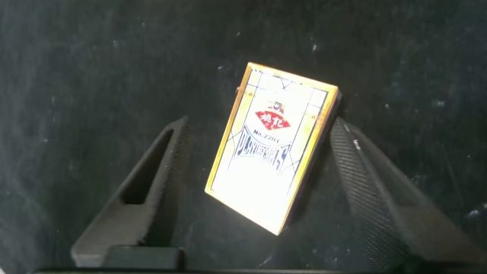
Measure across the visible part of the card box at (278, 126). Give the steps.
Actual size ≈ 9.6 cm
Opposite edges: (247, 217), (296, 75)
Apparent size = √((296 − 247)² + (217 − 75)²) = 150 px
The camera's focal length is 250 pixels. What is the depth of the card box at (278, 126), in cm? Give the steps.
Distance from the camera = focal length × actual size ÷ apparent size = 250 × 9.6 ÷ 150 = 16.0 cm
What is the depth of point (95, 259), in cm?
6.3
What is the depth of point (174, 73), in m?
0.219
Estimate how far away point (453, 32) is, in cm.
12.8
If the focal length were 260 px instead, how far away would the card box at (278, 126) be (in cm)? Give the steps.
Distance from the camera = focal length × actual size ÷ apparent size = 260 × 9.6 ÷ 150 = 16.6 cm
